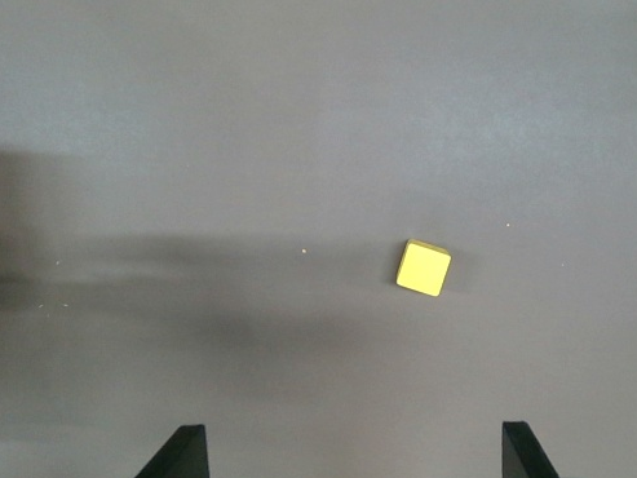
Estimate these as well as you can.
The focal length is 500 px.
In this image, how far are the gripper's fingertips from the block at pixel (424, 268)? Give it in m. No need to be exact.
~0.41 m
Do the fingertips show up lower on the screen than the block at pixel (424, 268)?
yes
